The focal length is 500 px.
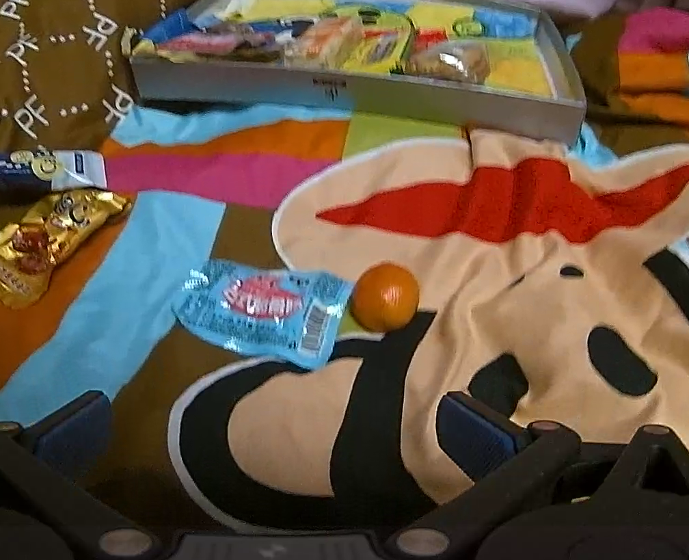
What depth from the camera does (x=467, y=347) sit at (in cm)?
24.9

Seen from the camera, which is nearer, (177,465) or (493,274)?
(177,465)

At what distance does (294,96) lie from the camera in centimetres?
35.2

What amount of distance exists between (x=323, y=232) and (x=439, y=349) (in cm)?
10.6

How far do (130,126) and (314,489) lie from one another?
329 mm

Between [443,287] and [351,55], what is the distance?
0.21m

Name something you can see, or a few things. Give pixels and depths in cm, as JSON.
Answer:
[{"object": "colourful cartoon blanket", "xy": [543, 243], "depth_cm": 28.4}, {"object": "light blue packet", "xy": [264, 312], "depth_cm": 25.9}, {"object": "grey tray", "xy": [352, 89], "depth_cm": 33.6}, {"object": "gold pouch", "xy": [42, 243], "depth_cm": 26.9}, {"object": "small orange ball", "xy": [386, 305], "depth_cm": 25.4}]

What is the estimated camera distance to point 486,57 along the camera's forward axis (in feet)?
1.06

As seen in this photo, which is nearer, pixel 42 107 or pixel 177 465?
pixel 177 465

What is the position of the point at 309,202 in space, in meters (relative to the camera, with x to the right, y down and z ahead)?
(-0.022, -0.048, 0.315)

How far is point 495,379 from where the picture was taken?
232mm

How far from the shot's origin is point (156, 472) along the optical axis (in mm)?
170

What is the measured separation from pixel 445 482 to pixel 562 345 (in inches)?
3.34

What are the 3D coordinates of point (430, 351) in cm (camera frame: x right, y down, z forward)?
(4.3, 3.5, 24.9)

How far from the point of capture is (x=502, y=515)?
65 mm

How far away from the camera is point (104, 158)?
1.107 ft

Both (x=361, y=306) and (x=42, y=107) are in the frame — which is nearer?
(x=361, y=306)

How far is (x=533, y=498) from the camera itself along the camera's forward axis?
0.07 m
